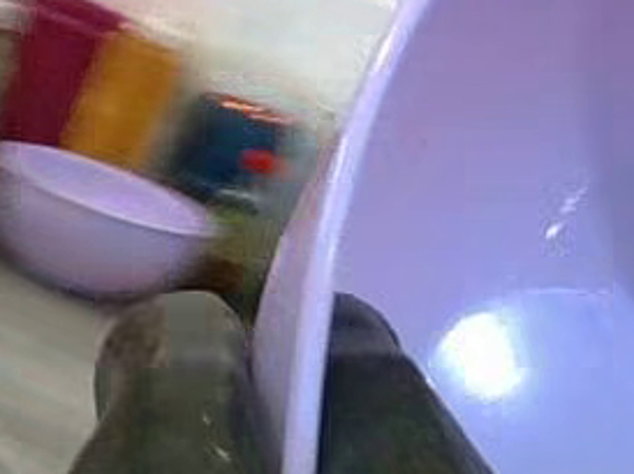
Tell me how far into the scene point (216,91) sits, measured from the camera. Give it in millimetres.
Approximately 669 mm

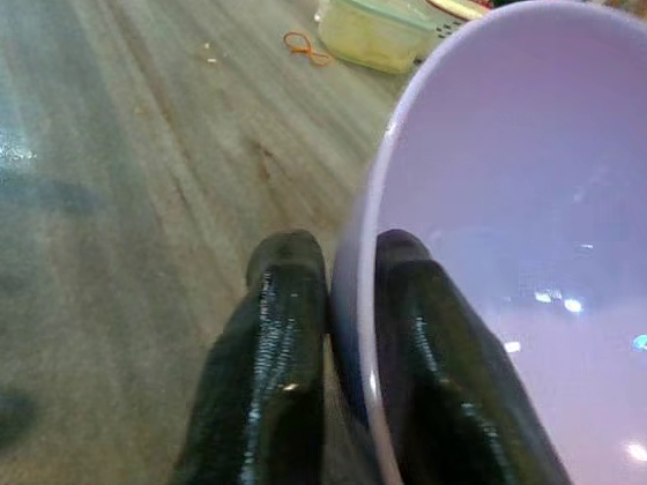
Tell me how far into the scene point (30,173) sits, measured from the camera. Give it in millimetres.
Approximately 141 mm

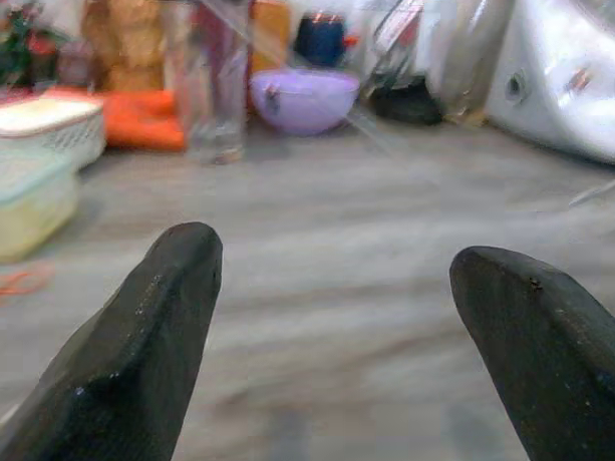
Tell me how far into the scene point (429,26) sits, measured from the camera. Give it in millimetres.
Approximately 574 mm

